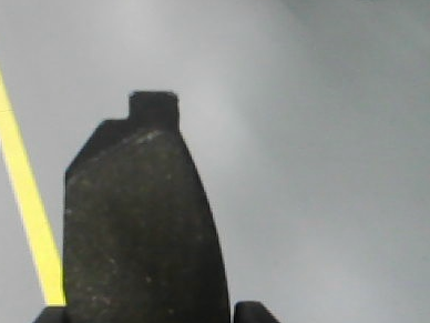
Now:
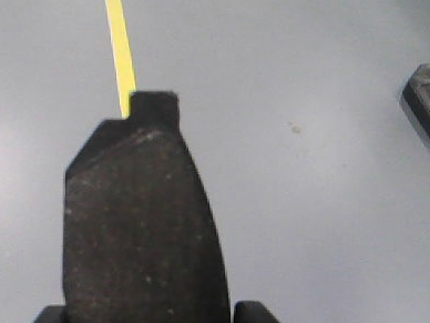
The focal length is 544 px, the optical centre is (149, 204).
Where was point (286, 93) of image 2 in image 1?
[286, 94]
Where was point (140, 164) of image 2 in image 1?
moved
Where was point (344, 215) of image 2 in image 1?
[343, 216]
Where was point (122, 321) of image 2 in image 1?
moved
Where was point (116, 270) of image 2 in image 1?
moved
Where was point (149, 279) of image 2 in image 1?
moved
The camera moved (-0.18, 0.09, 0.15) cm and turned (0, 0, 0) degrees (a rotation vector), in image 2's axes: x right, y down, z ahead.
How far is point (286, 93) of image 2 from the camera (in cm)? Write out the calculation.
Same point in image 1: (286, 94)
Lens distortion: small
Corrected for the turn = (286, 94) rotated by (0, 0, 0) degrees = (286, 94)
Disparity in y = 94 - 93 = 1 px, too small to triangulate
Estimated depth ≈ 164.4 cm
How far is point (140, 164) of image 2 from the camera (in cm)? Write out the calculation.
Same point in image 1: it moved, so can't triangulate
Estimated depth ≈ 10.3 cm
